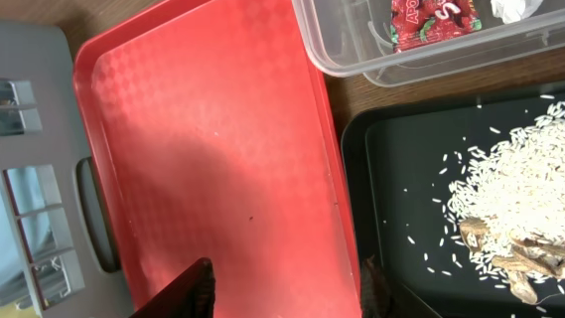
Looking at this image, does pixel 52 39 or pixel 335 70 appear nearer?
pixel 335 70

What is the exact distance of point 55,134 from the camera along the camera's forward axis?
371 mm

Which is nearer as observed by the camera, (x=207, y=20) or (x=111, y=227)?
(x=207, y=20)

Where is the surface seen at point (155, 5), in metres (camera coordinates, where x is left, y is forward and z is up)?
(0.122, 0.309, 0.148)

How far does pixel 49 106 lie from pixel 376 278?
0.42m

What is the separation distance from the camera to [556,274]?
0.22m

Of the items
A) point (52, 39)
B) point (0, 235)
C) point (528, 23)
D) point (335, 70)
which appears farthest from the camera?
point (0, 235)

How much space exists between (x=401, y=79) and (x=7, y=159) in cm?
38.7

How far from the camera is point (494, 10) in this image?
0.20m

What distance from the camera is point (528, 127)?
21.3cm

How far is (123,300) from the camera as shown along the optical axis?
415 mm

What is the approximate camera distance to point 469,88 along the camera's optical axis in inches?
8.86

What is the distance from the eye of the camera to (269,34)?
0.28 meters

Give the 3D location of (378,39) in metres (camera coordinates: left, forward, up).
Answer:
(-0.072, 0.238, 0.089)

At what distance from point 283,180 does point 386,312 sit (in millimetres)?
230

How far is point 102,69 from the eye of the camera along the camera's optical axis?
1.228 feet

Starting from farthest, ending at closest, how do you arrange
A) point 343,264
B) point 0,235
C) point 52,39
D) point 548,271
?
1. point 0,235
2. point 52,39
3. point 343,264
4. point 548,271

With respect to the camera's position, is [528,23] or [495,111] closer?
[528,23]

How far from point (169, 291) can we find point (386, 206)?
22.2cm

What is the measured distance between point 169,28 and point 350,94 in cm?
19.7

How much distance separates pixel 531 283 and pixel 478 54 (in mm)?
169

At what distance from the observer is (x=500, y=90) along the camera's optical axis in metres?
0.22

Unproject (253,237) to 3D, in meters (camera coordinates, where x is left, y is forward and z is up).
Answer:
(0.029, 0.325, -0.078)
